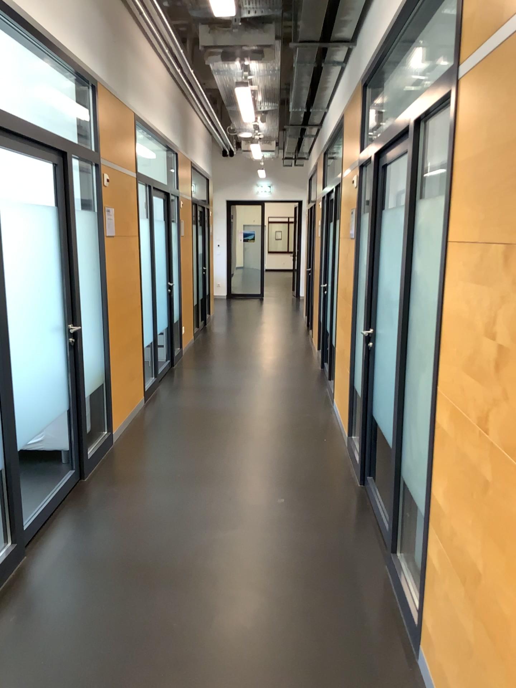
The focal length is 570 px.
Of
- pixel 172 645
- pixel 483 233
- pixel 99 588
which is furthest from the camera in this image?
pixel 99 588

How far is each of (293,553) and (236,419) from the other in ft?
7.03

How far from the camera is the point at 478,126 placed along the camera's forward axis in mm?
1533

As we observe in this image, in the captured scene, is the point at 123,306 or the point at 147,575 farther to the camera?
the point at 123,306

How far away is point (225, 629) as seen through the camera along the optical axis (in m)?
2.32

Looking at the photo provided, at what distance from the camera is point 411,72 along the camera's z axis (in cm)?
422

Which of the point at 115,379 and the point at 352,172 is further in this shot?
the point at 115,379

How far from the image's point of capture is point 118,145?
4352 millimetres

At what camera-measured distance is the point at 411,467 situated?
7.42 ft

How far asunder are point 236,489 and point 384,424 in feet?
3.90

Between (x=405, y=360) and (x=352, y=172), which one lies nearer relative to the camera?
(x=405, y=360)

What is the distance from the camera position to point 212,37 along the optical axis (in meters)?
4.50

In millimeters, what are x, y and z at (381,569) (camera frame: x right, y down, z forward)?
(590, 1105, 2699)

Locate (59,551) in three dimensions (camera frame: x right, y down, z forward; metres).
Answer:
(-0.99, 1.08, 2.86)

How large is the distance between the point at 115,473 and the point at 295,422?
166 centimetres

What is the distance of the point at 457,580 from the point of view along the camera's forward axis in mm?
1694

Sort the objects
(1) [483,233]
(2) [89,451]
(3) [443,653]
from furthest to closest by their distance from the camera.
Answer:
(2) [89,451]
(3) [443,653]
(1) [483,233]

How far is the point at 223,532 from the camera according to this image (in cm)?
307

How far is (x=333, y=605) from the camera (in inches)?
97.0

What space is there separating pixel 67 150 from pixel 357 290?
2.08 metres

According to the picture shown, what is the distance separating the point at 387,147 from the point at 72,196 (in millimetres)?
1908

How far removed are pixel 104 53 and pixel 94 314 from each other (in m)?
1.86

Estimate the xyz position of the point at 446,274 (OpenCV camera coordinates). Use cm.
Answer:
(57, -19, 173)
